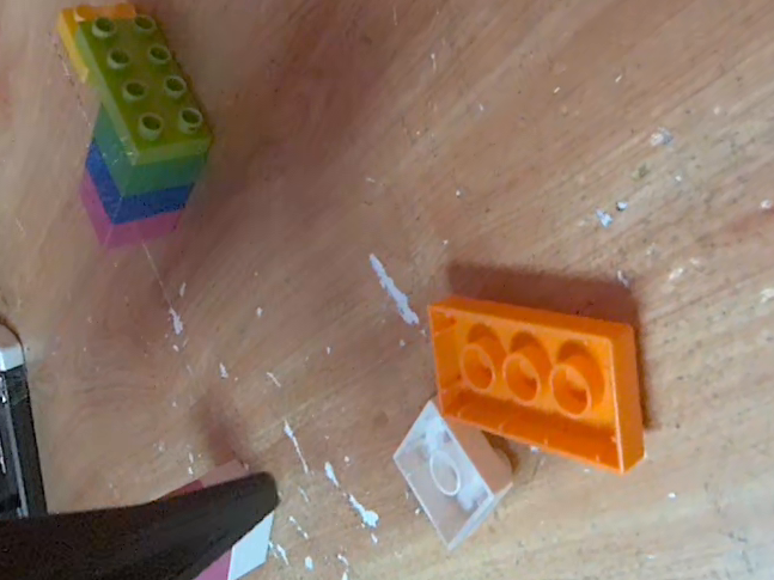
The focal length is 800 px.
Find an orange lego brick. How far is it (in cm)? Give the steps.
Location: (541, 376)
Endpoints: (526, 442), (547, 311)
Span in pixels = √((547 − 526)² + (442 − 311)²) = 133 px
True span ≈ 3.6 cm
Depth = focal length × true span / span in pixels = 800 × 3.6 / 133 = 21.7 cm
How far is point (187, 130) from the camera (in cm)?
32.3
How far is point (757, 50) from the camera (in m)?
0.16
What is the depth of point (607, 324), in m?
0.19
